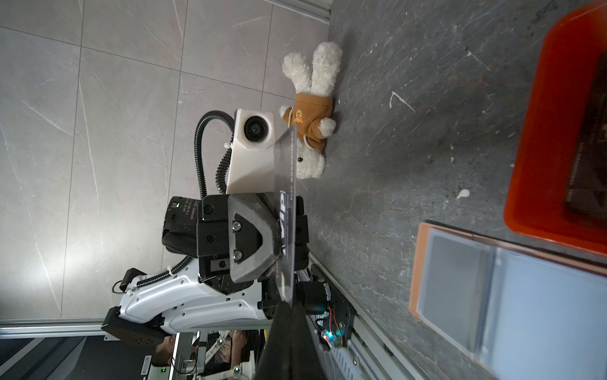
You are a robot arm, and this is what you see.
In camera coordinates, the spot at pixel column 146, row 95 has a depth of 62.9 centimetres.
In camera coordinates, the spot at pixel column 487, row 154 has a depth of 20.2 centimetres.
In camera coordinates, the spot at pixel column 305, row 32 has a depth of 71.9 centimetres.
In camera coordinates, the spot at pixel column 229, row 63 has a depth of 67.9 centimetres.
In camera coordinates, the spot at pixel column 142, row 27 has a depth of 61.6 centimetres.
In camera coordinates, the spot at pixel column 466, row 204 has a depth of 21.5 centimetres.
